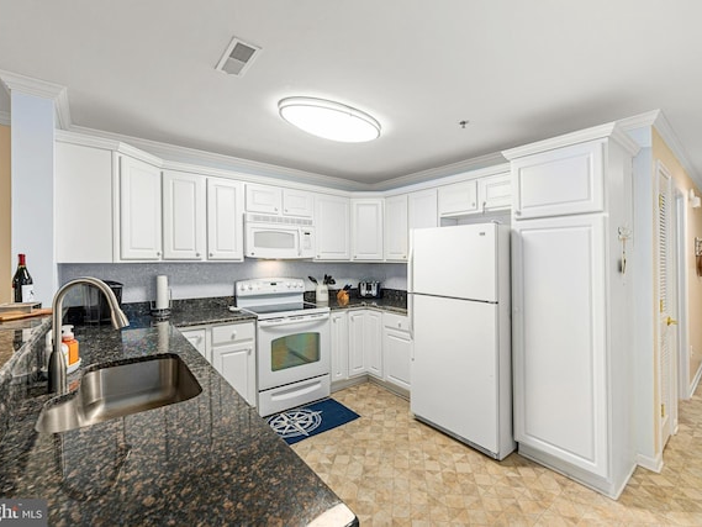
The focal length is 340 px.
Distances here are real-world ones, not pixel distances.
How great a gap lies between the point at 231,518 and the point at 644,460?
2.90 metres

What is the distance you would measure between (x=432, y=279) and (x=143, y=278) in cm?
249

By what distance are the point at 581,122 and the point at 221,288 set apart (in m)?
3.36

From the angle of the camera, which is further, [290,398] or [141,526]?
[290,398]

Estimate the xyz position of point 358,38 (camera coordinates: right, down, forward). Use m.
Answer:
(0.03, -1.04, 1.57)

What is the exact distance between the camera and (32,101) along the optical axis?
6.69 feet

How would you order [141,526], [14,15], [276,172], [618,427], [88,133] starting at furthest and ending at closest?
[276,172] > [88,133] > [618,427] > [14,15] > [141,526]

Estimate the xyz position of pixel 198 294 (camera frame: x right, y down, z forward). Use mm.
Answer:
(-1462, 295, 3283)

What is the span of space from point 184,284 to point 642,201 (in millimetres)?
3697

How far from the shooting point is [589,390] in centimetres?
203

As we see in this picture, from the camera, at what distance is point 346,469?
89.2 inches

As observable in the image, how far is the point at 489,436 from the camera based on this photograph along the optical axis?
7.72 ft

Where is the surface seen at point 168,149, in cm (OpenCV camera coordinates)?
(-162, -101, 304)

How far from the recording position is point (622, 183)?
2132 mm

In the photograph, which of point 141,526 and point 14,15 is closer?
point 141,526

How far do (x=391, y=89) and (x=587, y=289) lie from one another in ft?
5.49

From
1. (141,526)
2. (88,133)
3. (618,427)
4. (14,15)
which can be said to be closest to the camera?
(141,526)

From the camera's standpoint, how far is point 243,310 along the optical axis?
3.19 metres

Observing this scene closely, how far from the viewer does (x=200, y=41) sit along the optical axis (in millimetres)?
1614

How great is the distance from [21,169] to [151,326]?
1.19 m

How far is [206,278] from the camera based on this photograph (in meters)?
3.33

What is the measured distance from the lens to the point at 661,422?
7.86 ft
